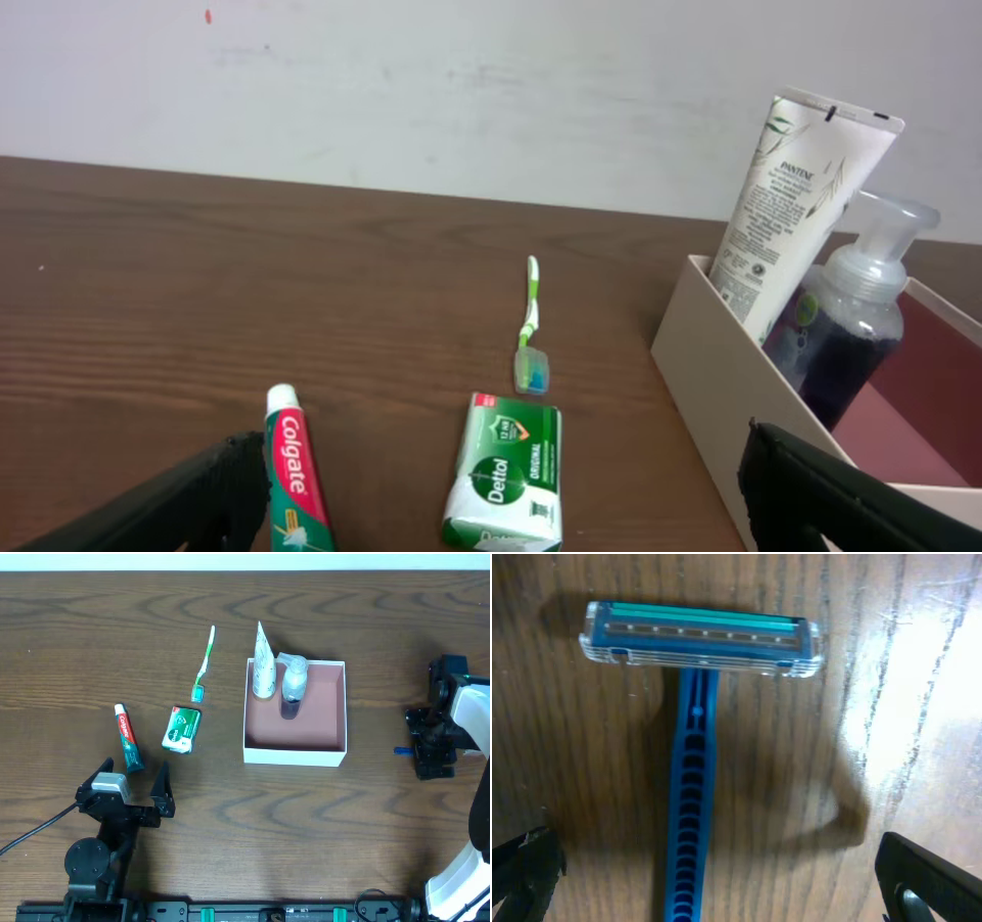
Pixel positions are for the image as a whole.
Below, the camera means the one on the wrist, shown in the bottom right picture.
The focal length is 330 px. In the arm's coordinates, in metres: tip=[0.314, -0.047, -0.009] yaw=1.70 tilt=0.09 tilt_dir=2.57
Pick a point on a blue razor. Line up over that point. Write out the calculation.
Blue razor: at (693, 770)
Where the gripper would land: (712, 846)
Error right in the picture ≈ -0.005 m
Error up in the picture ≈ 0.030 m
Picture right, in the arm's axes = (cos(yaw), sin(yaw)) = (cos(1.70), sin(1.70)) = (-0.129, 0.992)
Picture up, in the arm's axes = (-sin(yaw), cos(yaw)) = (-0.992, -0.129)
Move = error right × picture right + error up × picture up = -0.005 × (-0.129, 0.992) + 0.030 × (-0.992, -0.129) = (-0.029, -0.009) m
Goal = tip + move = (0.314, -0.047) + (-0.029, -0.009) = (0.285, -0.056) m
Distance to move = √((-0.029)² + (-0.009)²) = 0.030 m
Already lined up (within 0.02 m)? 0.030 ≥ 0.02, so no
